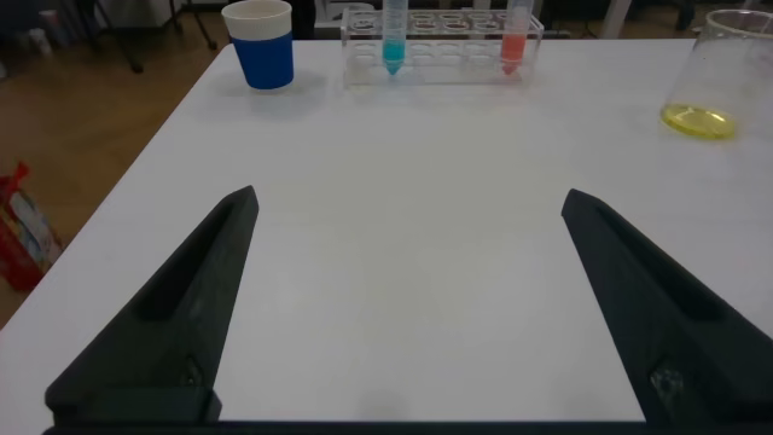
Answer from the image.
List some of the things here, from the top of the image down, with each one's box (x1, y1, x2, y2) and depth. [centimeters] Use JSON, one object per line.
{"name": "blue and white paper cup", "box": [222, 0, 293, 91], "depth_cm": 42.4}
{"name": "clear plastic test tube", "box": [501, 0, 534, 75], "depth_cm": 44.9}
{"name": "clear plastic test tube", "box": [383, 0, 408, 76], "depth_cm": 46.4}
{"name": "glass beaker", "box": [661, 10, 773, 139], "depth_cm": 35.7}
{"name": "clear plastic tube rack", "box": [342, 10, 544, 86], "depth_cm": 57.9}
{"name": "red bag", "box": [0, 163, 62, 292], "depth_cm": 103.4}

